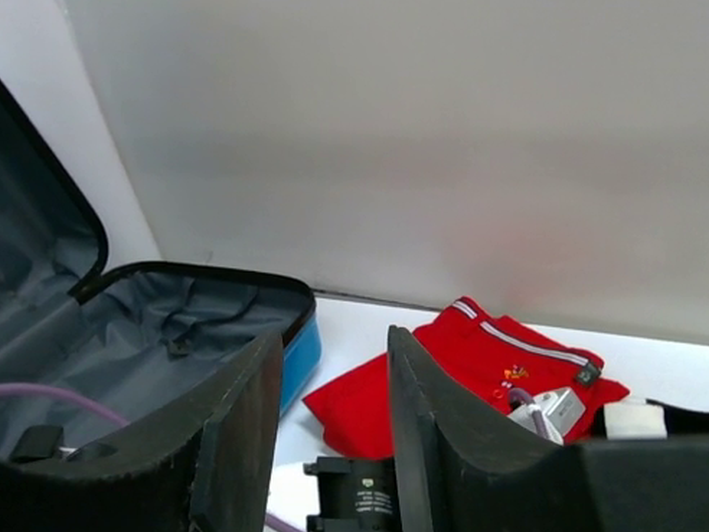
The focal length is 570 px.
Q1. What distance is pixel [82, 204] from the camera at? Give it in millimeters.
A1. 915 mm

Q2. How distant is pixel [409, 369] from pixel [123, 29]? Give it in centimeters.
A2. 95.8 cm

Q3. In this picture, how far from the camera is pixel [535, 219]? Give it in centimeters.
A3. 76.7 cm

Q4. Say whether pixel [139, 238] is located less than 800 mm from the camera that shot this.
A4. no

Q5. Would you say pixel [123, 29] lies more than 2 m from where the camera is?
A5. no

